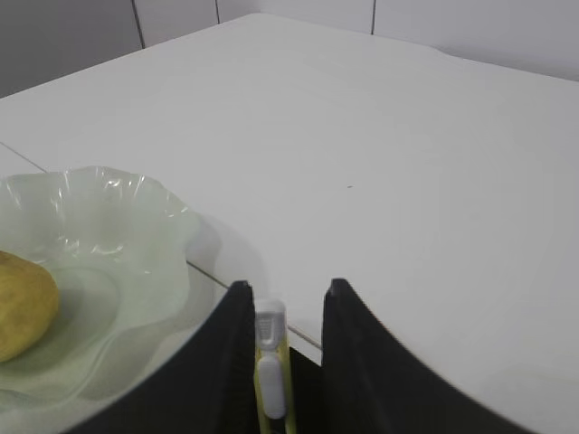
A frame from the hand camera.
the spot at pixel (487, 194) distance from lens - 16.7 inches.
the spot at pixel (541, 316) camera distance - 12.2 inches.
more distant: the spot at pixel (464, 292) or the spot at pixel (403, 234) - The spot at pixel (403, 234).
the spot at pixel (51, 421) depth - 10.2 inches.
which nearer the spot at pixel (553, 301) vs the spot at pixel (136, 38) - The spot at pixel (553, 301).
